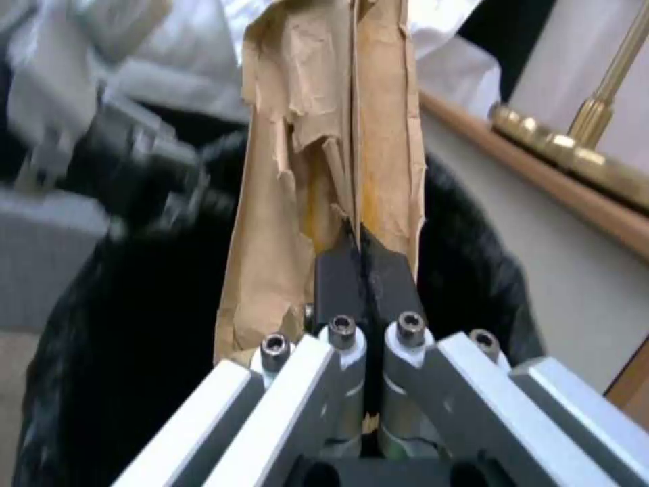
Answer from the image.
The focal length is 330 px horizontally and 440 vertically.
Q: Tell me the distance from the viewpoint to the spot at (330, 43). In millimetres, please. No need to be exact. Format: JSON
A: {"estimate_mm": 137}
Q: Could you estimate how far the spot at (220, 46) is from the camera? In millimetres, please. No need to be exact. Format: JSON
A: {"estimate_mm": 414}
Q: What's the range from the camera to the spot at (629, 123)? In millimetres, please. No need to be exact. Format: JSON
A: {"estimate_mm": 547}
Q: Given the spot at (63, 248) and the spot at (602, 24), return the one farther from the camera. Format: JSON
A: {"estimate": "spot at (602, 24)"}
